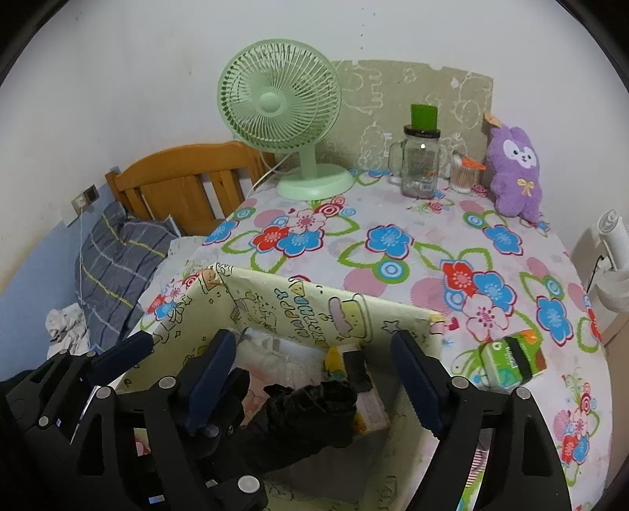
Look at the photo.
Question: Find the distance between the bench at (392, 220) and the camera. Measure in centimeters.
Answer: 39.0

Question: Find the distance between point (492, 280) and the camera. Measure in centimeters.
Answer: 26.7

Question: Find the distance between point (469, 280) and the camera. Measure in centimeters.
Answer: 27.4

Question: Find the distance between point (219, 285) and the camera. Measure in centimeters.
Answer: 20.8

Question: Find the distance between point (272, 158) and the camera. Measure in centimeters.
Answer: 61.8

